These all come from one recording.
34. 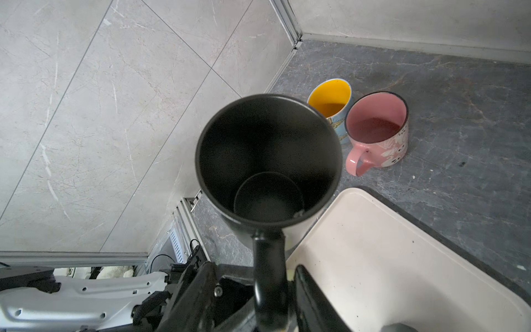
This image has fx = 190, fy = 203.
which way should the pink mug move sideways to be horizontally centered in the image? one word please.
left
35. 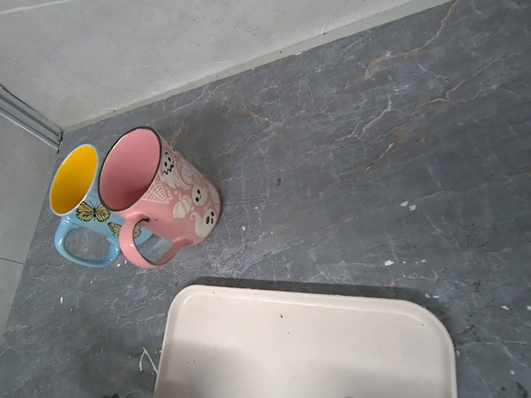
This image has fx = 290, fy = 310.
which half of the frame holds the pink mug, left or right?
left
